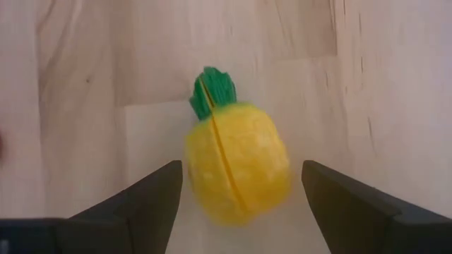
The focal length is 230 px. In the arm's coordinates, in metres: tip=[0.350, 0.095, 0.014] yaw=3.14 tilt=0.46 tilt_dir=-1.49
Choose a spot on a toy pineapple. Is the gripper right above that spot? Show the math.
Toy pineapple: at (237, 162)
Spot straight below the gripper: (246, 167)
Offset right in the picture ≈ -0.005 m
Offset up in the picture ≈ 0.002 m
Picture right, in the arm's axes = (cos(yaw), sin(yaw)) = (cos(3.14), sin(3.14)) = (-1.000, 0.002)
Picture up, in the arm's axes = (-sin(yaw), cos(yaw)) = (-0.002, -1.000)
Move = offset right * picture right + offset up * picture up = -0.005 * (-1.000, 0.002) + 0.002 * (-0.002, -1.000) = (0.005, -0.002) m
New position = tip + move = (0.350, 0.095) + (0.005, -0.002) = (0.355, 0.093) m
Length of the move = sqrt(0.005^2 + (-0.002)^2) = 0.005 m
Lined up (within 0.02 m)? 0.005 < 0.02, so yes
